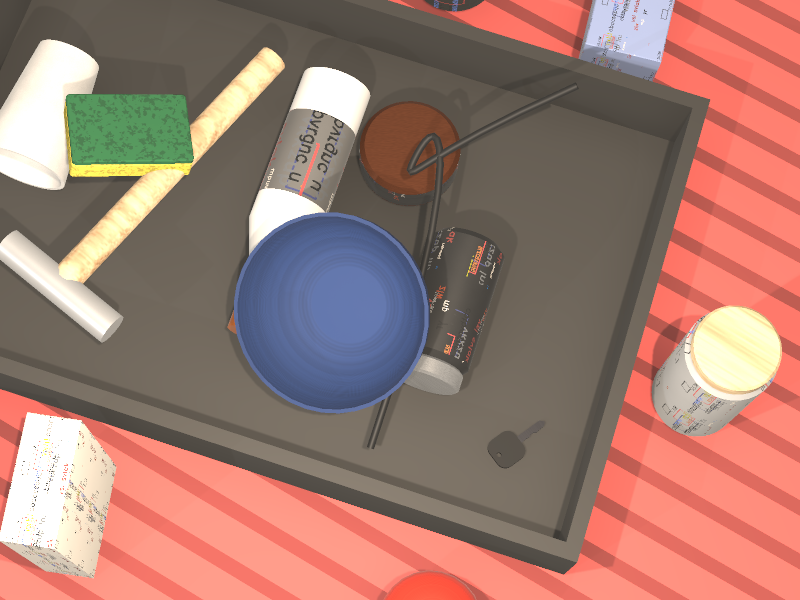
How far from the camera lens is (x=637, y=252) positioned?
128.9 cm

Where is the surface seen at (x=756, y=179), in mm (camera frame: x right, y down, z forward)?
(309, -104, 1316)

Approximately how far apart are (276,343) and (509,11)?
1.251ft

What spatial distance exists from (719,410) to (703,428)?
0.06 meters

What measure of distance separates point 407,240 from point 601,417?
0.23 m

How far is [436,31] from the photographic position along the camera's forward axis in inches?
49.98

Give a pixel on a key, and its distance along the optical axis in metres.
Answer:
[511,446], 1.233 metres

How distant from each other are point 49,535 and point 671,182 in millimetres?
561

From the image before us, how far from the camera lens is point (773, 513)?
4.037ft

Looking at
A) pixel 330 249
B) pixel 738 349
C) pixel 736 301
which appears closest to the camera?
pixel 738 349

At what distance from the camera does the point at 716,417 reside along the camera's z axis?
46.18 inches

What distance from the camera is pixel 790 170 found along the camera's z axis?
1.32m

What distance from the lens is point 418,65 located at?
1.33 m

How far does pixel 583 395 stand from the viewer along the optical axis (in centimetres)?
125.1

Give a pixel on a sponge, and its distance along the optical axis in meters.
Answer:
(127, 134), 1.223 meters

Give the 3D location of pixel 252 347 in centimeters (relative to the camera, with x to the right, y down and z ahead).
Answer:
(-11.5, 3.7, 118.9)

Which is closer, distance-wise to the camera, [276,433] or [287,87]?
[276,433]

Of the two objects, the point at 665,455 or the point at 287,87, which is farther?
the point at 287,87

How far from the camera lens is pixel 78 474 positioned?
3.538 feet
